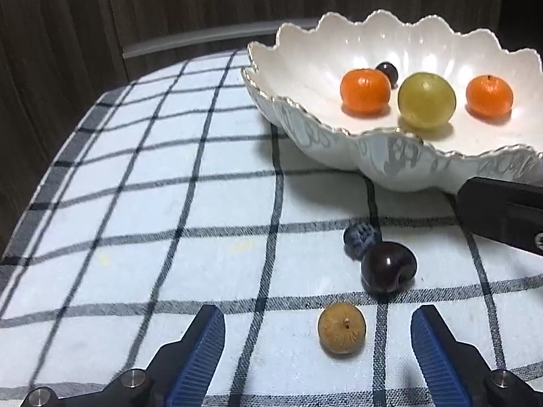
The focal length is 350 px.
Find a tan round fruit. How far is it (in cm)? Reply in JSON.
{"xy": [341, 328], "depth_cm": 14.1}
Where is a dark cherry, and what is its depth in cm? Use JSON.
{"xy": [389, 268], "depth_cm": 16.4}
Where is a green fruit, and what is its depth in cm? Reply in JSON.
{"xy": [427, 100], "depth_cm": 24.3}
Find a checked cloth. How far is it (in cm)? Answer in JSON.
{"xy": [186, 187], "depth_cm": 23.4}
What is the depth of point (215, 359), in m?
0.106
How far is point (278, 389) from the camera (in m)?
0.139
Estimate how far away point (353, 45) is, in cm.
33.7
